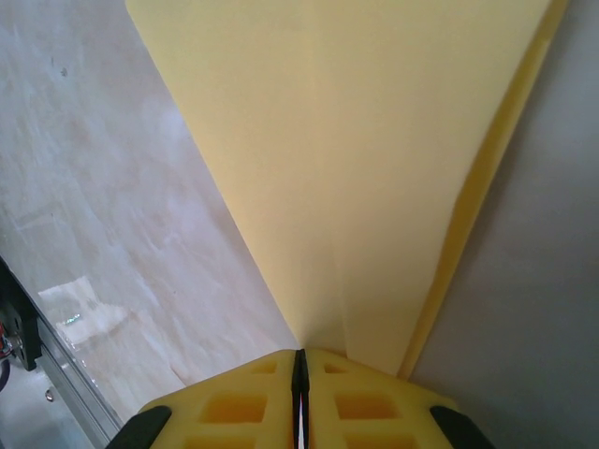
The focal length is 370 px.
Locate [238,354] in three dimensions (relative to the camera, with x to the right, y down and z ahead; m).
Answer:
(-0.019, 0.040, 0.115)

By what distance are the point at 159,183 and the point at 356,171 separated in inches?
2.83

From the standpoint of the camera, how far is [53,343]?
0.259 metres

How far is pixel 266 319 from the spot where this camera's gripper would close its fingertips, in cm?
1.6

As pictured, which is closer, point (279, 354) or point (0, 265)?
point (279, 354)

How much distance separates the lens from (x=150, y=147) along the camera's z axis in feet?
0.377

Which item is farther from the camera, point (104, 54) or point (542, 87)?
point (104, 54)

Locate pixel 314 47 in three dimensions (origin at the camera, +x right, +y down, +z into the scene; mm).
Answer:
(3, -34, 69)

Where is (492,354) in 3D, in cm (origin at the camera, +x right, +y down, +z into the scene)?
(3.4, 2.2, 6.5)

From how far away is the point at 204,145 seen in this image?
9.8cm

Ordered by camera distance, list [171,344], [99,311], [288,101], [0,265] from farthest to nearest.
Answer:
[0,265] > [99,311] > [171,344] > [288,101]

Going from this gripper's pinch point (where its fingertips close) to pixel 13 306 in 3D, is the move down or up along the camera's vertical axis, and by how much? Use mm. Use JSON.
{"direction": "down", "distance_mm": 22}

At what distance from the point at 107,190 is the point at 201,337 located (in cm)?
6.8

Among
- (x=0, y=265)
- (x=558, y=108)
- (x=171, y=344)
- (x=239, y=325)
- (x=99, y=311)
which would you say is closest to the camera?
(x=558, y=108)

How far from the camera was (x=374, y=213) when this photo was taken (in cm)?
7.1

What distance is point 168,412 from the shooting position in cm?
6.3

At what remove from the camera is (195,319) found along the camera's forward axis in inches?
4.92

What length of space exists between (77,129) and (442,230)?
14.3 centimetres

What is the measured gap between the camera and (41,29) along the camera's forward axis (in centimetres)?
14.1

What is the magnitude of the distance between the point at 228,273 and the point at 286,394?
0.149 ft

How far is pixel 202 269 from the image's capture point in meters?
0.114

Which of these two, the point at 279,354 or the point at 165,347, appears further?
the point at 165,347

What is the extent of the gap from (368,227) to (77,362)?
0.782ft

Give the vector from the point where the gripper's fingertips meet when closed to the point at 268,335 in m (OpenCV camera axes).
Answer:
(-0.009, -0.005, 0.010)

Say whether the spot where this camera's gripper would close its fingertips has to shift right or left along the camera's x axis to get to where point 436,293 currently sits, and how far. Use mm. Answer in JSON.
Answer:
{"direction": "right", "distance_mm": 25}

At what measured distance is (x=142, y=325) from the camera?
15.3cm

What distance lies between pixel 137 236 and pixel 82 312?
9.5cm
